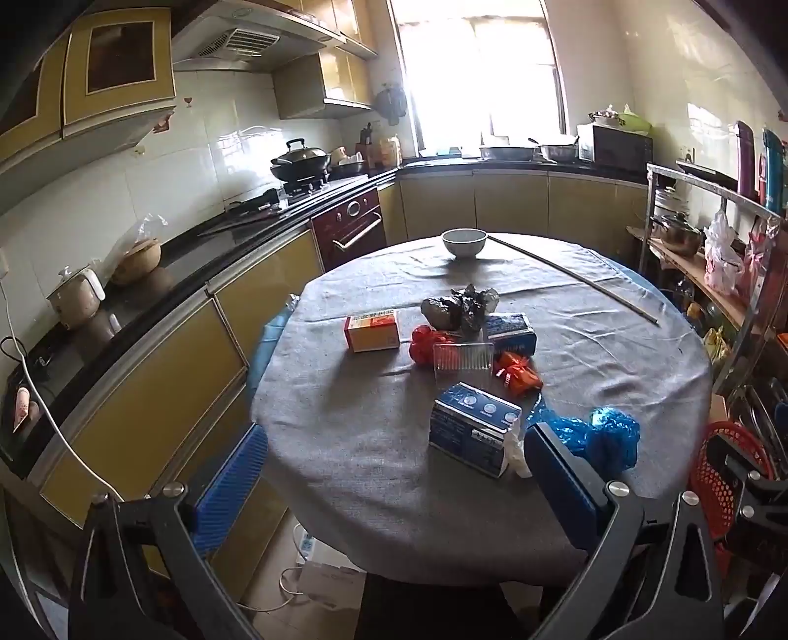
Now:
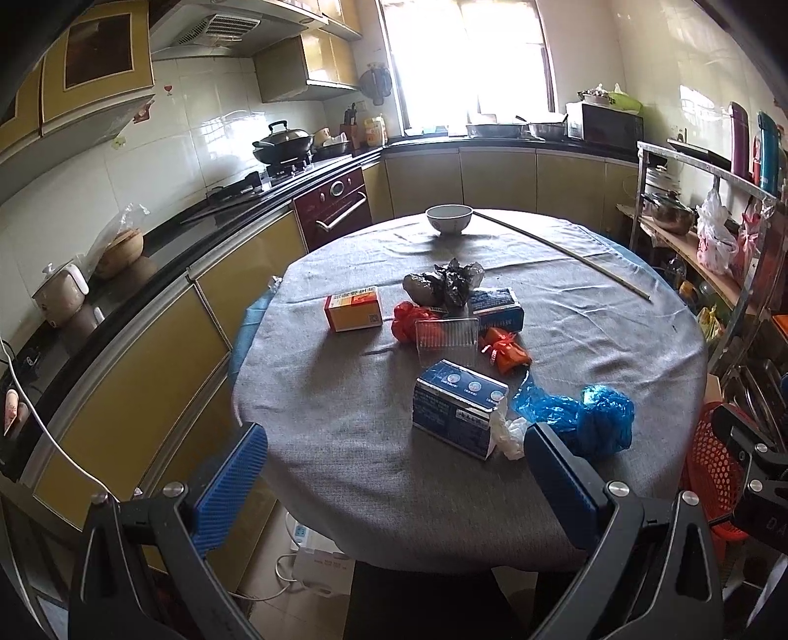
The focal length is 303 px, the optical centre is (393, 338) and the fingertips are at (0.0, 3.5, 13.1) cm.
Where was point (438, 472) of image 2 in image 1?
[453, 489]
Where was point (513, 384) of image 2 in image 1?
[526, 406]
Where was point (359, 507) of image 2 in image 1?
[376, 521]
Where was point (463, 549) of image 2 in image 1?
[475, 562]
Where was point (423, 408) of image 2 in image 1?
[440, 428]
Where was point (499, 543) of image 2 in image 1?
[509, 557]
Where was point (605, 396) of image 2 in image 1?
[612, 417]
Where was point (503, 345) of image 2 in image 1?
[516, 369]
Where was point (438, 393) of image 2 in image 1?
[454, 414]
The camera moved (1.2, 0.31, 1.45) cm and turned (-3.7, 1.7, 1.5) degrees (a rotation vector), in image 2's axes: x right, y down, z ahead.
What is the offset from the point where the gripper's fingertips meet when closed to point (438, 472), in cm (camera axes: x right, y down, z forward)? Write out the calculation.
Same point in image 1: (453, 489)
Lens distortion: too large to triangulate
Estimated depth ≈ 27.0 cm
Right of the camera ≈ 4.3 cm
Down from the camera ≈ 12.9 cm
From the fingertips = (right, down, depth) − fingertips = (4.3, 12.9, 27.0) − (0.0, 3.5, 13.1) = (4.3, 9.4, 13.9) cm
Would the fingertips close on that exact spot? no
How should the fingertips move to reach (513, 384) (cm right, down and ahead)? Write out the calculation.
Same point in image 1: (526, 406)
Lens distortion: small
With the camera's turn undone = (526, 406) rotated by (3.7, -1.7, -1.5) degrees = (515, 382)
Parallax in x = 515 − 513 = 2 px, too small to triangulate
Estimated depth ≈ 33.5 cm
Right of the camera ≈ 14.2 cm
Down from the camera ≈ 5.4 cm
From the fingertips = (right, down, depth) − fingertips = (14.2, 5.4, 33.5) − (0.0, 3.5, 13.1) = (14.2, 1.9, 20.4) cm
Would the fingertips close on that exact spot? no
